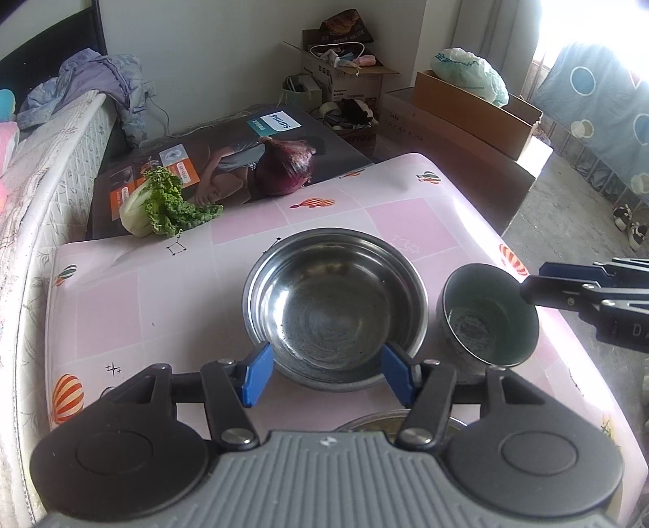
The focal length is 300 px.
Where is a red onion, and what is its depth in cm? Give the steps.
Pixel: (286, 167)
Edge pixels: (256, 166), (313, 170)
Size in pixels = sqrt((313 - 256)**2 + (170 - 166)**2) = 57 px
Physical size ~ 8.9 cm
Depth = focal length * physical size / size in pixels = 300 * 8.9 / 57 = 46.8 cm
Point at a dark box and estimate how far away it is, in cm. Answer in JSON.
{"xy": [227, 138], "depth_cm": 59.9}
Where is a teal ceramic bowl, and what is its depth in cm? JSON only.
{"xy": [489, 321], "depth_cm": 30.0}
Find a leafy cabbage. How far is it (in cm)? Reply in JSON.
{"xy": [162, 203], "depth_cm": 39.1}
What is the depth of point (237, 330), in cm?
29.7
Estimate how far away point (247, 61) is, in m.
1.272
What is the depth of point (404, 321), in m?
0.280
